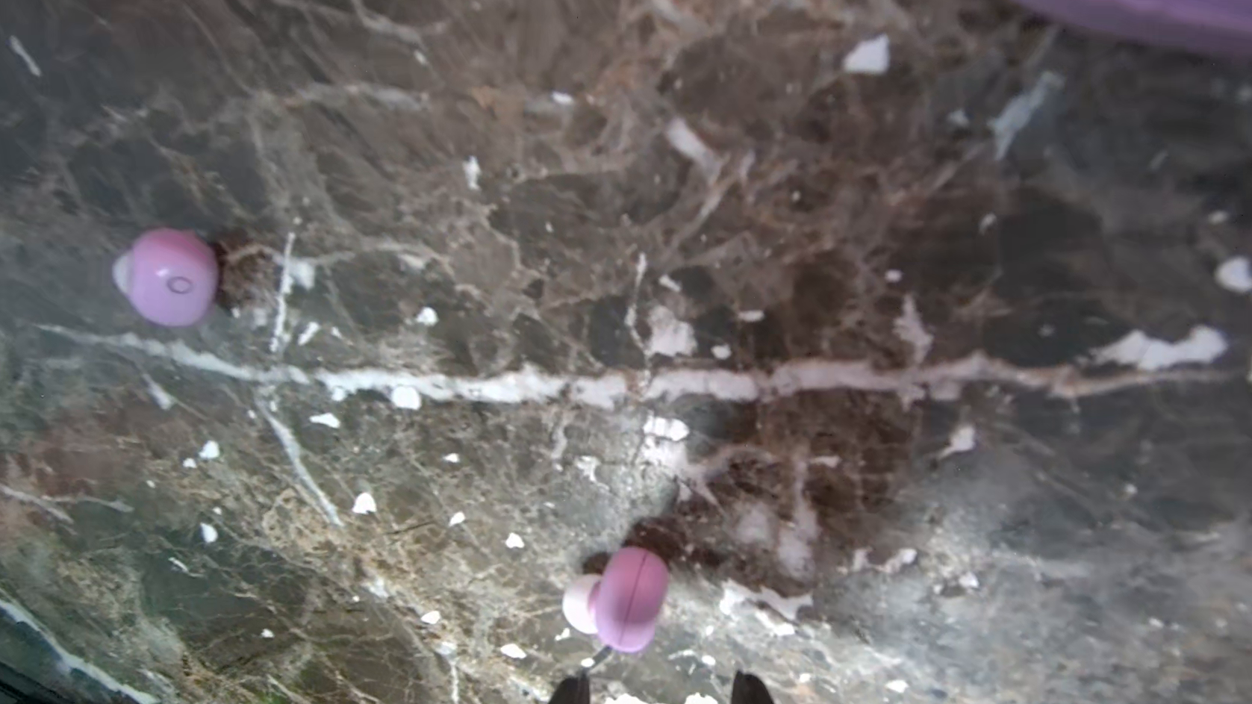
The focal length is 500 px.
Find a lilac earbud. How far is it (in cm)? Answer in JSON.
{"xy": [165, 273], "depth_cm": 11.3}
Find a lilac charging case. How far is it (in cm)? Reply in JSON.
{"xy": [1221, 2], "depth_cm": 5.2}
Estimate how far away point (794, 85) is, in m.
0.079
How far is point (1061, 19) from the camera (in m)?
0.068
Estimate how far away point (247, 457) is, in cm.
14.4
